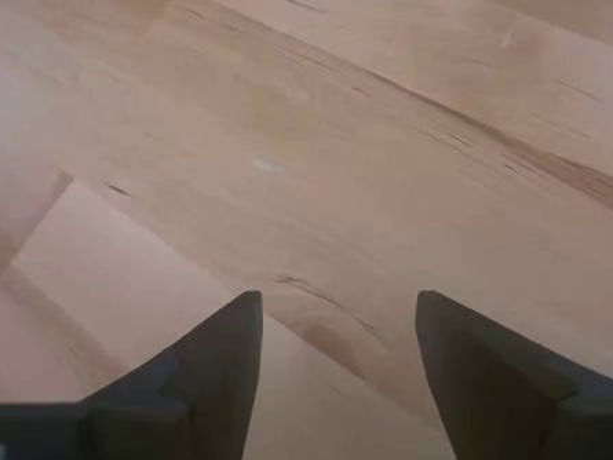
**Question:** Is it the case that the point at (525, 318) lies farther from the camera than the point at (489, 80)?
[A] Yes [B] No
**Answer:** [B] No

**Question:** Which of the point at (229, 387) and the point at (208, 109) is at the front, depth-wise?
[A] the point at (208, 109) [B] the point at (229, 387)
**Answer:** [B] the point at (229, 387)

**Question:** Say the depth of the point at (371, 386).
[A] 13.4 centimetres [B] 24.9 centimetres [C] 7.2 centimetres [D] 3.8 centimetres
**Answer:** [A] 13.4 centimetres

**Question:** distance camera the point at (336, 102)
[A] 4.3 centimetres [B] 16.3 centimetres [C] 8.3 centimetres
**Answer:** [B] 16.3 centimetres

**Question:** Range to the point at (289, 53)?
[A] 37.2 centimetres [B] 17.2 centimetres
**Answer:** [B] 17.2 centimetres

